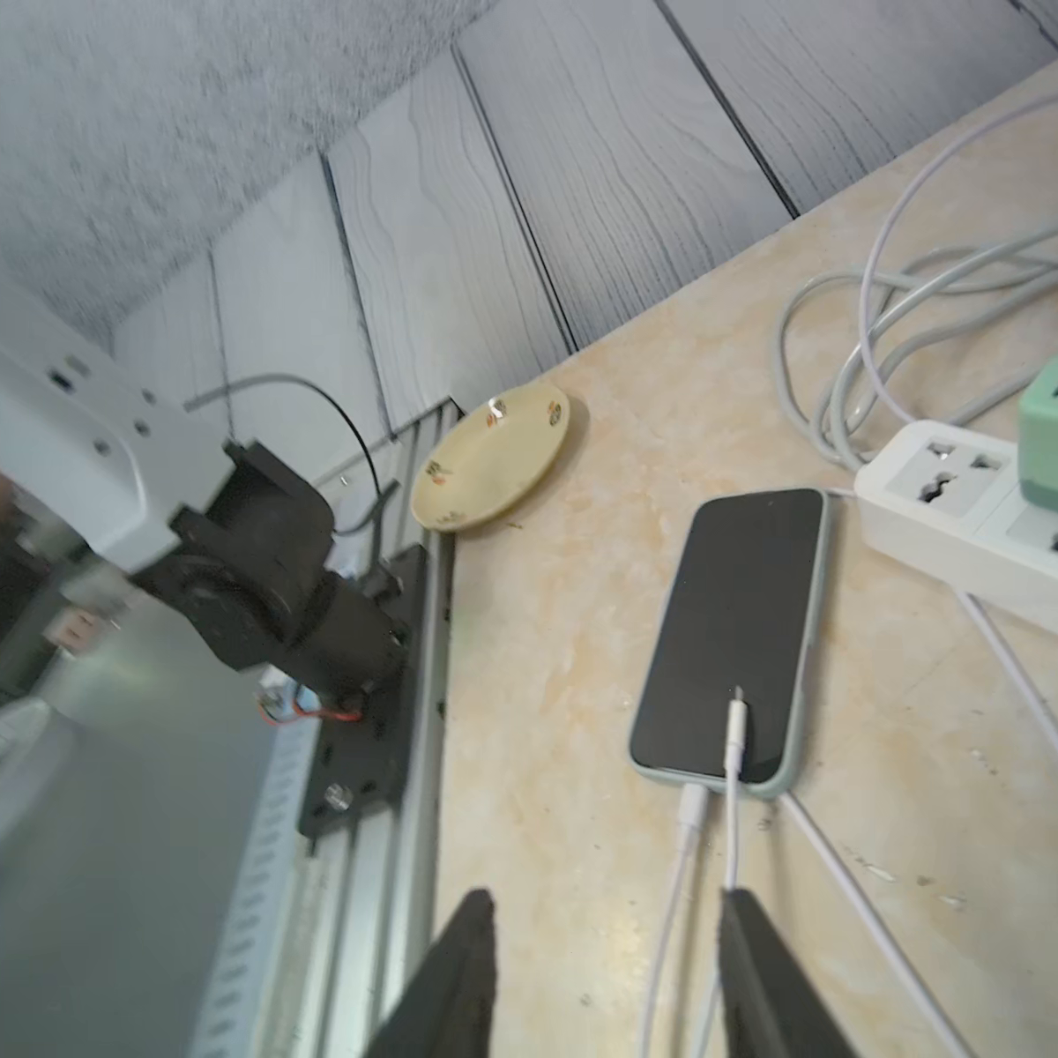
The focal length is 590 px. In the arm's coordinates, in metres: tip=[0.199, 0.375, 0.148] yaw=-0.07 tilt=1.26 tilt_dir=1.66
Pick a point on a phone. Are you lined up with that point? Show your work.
Phone: pixel (741, 611)
Going straight down, the gripper lands at: (810, 1026)
Offset right in the picture: about 0.003 m
Offset up in the picture: about 0.140 m
Picture right, in the arm's axes = (cos(yaw), sin(yaw)) = (cos(-0.07), sin(-0.07)) = (0.998, -0.070)
Picture up, in the arm's axes = (-sin(yaw), cos(yaw)) = (0.070, 0.998)
Move = offset right * picture right + offset up * picture up = 0.003 * (0.998, -0.070) + 0.140 * (0.070, 0.998) = (0.013, 0.140) m
Target = tip + move = (0.199, 0.375) + (0.013, 0.140) = (0.212, 0.515) m
Length of the move = sqrt(0.013^2 + 0.140^2) = 0.141 m
Lined up (within 0.02 m)? 0.141 >= 0.02, so no
